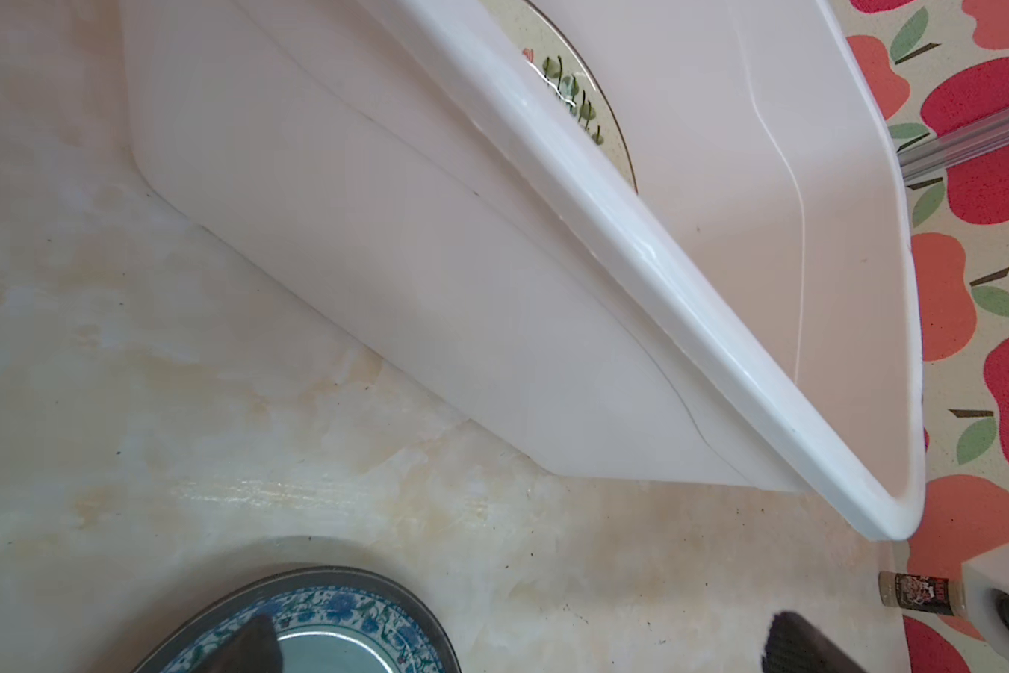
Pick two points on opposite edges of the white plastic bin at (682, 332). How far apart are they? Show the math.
Real span ~ 33.4 cm
Edges: (204, 224), (907, 224)
Apparent span = 907 - 204 = 703 px
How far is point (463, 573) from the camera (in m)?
0.260
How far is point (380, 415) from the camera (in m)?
0.248
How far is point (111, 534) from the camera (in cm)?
17.8
